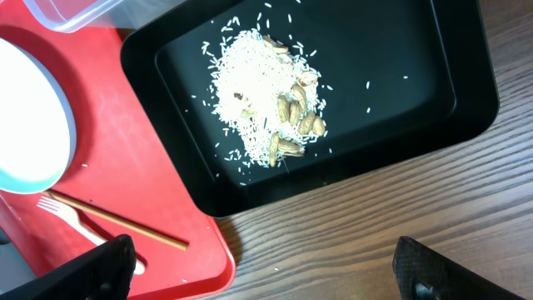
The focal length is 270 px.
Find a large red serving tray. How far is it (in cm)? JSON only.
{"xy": [128, 182], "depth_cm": 32.4}
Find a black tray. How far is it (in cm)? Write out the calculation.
Pixel: (386, 40)
Edge pixels: (152, 124), (481, 24)
Size in the image = √((481 − 152)² + (124 − 24)²) = 344 px
True size ≈ 27.2 cm
Depth = focal length × true size / size in the image = 270 × 27.2 / 344 = 21.3 cm
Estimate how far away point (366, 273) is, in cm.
31.1
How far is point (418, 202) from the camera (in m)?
0.276
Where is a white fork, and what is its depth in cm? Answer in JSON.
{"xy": [56, 207], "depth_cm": 35.0}
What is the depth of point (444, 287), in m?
0.069
